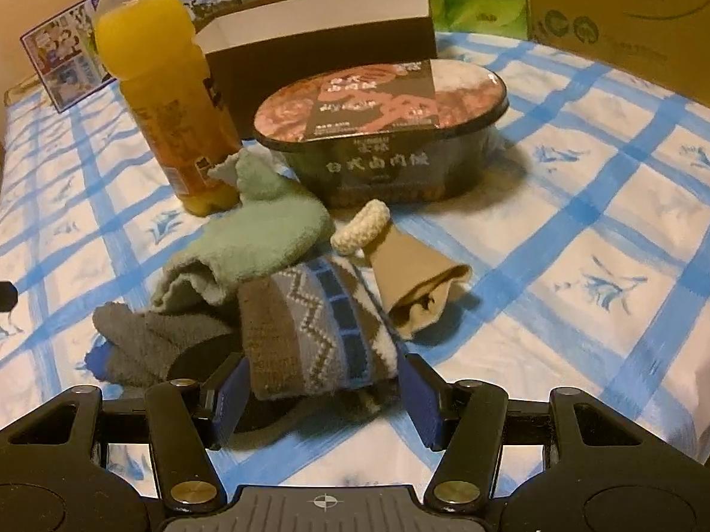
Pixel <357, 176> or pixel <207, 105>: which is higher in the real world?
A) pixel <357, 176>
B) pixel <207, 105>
B
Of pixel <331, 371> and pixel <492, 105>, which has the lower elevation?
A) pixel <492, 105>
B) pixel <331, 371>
B
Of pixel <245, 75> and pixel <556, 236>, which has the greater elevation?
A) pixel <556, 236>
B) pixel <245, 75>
B
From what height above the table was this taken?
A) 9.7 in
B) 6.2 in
A
